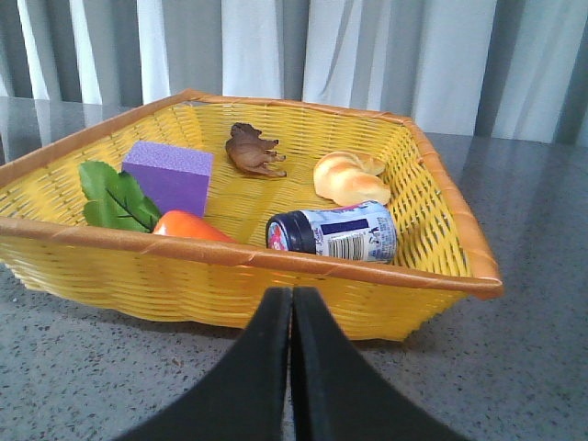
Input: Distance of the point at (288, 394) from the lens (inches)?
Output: 7.6 in
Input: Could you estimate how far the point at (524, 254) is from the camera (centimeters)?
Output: 39.4 cm
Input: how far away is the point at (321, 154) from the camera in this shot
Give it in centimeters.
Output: 55.7 cm
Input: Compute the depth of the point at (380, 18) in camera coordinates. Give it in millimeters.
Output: 678 mm
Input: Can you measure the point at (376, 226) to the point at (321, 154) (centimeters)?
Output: 26.0 cm
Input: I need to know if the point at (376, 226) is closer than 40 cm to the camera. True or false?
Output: true
